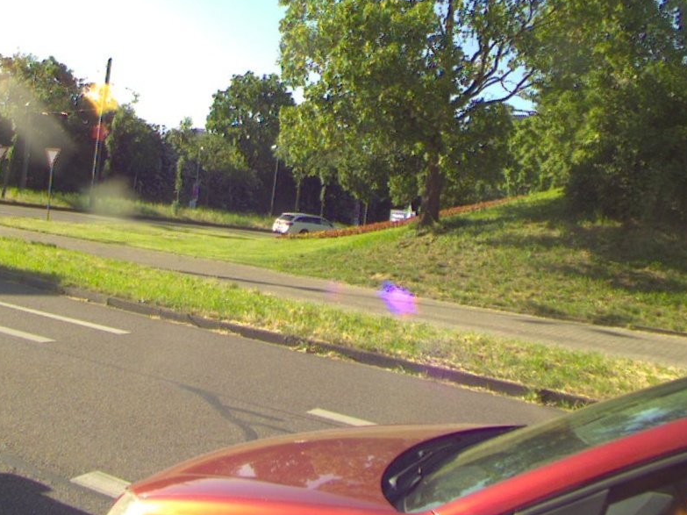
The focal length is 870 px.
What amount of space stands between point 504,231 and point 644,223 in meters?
3.43

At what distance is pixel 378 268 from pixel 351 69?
16.3ft

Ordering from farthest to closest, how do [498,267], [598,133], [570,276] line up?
[598,133]
[498,267]
[570,276]

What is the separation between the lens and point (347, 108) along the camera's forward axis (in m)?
20.6

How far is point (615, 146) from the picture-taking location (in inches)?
893

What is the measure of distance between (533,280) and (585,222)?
148 inches

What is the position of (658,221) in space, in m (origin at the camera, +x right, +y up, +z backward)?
(7.28, 0.85, -21.74)

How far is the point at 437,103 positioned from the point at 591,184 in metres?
5.22

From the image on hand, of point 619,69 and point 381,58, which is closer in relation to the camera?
point 381,58

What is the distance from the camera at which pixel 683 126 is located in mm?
21571

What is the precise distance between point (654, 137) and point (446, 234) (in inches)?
229

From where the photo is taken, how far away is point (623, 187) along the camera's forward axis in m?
21.7

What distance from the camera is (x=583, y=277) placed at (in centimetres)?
1935

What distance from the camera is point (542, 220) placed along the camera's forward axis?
929 inches

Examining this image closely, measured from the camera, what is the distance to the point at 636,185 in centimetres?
2180

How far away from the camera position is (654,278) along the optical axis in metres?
18.9

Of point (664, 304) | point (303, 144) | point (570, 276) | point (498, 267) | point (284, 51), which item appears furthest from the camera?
point (303, 144)

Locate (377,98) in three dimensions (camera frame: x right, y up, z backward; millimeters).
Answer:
(854, 4046, -23126)

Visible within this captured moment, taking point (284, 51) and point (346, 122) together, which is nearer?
point (346, 122)

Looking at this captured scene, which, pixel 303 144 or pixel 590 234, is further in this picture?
pixel 303 144

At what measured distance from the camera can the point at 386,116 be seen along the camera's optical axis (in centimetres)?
2183

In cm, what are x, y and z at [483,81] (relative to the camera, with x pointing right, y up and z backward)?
(376, 468, -2450)

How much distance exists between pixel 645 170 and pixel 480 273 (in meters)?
4.97
